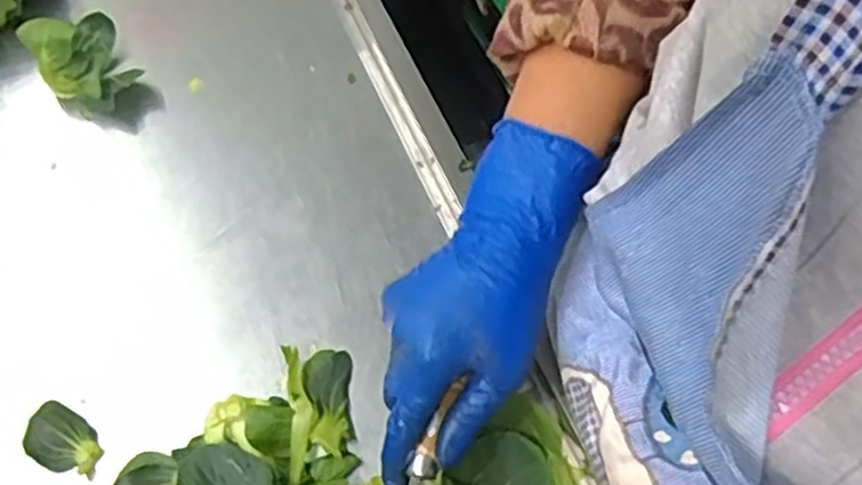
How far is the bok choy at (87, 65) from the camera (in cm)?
55.5
